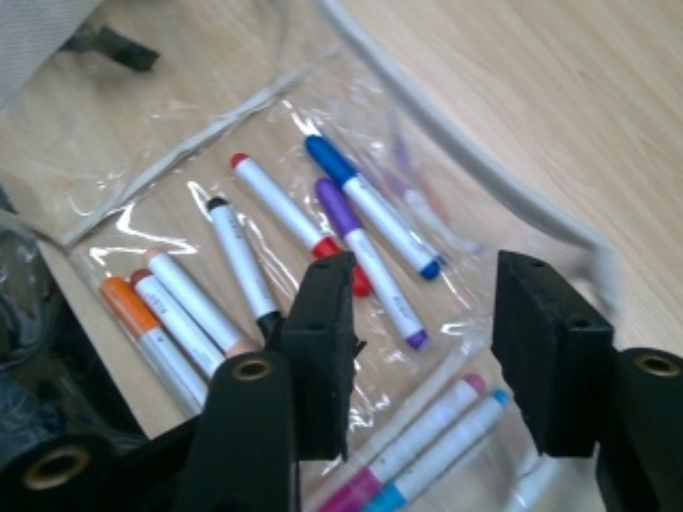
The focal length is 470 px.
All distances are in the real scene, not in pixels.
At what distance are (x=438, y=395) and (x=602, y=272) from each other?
20.3cm

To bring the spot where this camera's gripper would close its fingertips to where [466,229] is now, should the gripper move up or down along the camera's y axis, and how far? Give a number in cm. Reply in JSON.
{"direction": "up", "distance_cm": 2.6}

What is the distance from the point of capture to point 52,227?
13.22 inches

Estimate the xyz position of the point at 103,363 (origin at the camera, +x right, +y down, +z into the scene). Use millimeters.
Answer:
(-152, 69, 312)

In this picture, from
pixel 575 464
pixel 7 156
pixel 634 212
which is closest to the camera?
pixel 575 464

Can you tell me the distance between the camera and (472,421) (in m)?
0.283

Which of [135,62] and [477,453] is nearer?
[477,453]

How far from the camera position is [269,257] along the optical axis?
32.6cm

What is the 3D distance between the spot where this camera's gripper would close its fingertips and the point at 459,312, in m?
0.213

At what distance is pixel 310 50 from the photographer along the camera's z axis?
37.3 centimetres

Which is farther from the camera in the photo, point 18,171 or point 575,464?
point 18,171

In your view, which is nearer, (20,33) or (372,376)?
(20,33)

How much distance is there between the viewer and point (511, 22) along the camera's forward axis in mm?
375

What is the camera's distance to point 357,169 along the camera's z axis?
342 millimetres

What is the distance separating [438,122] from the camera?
4.74 inches

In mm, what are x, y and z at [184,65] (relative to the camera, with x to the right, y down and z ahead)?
(-121, -149, 373)

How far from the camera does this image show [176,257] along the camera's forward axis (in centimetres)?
32.9

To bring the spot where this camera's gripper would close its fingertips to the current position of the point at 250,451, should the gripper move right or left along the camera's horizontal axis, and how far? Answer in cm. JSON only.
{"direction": "left", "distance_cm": 3.0}

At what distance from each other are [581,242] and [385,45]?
1.024 feet

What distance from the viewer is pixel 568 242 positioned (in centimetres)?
11.2

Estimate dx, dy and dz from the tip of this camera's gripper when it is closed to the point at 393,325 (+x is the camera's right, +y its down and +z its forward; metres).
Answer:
(0.016, 0.040, 0.199)

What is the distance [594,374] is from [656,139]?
1.197 ft

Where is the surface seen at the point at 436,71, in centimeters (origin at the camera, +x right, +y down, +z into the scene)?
(7.6, -14.8, 36.5)

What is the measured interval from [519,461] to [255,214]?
0.796ft

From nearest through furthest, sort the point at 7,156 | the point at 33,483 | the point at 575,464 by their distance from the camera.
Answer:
the point at 33,483, the point at 575,464, the point at 7,156

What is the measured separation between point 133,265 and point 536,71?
1.112 ft

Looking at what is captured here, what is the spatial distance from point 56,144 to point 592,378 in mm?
389
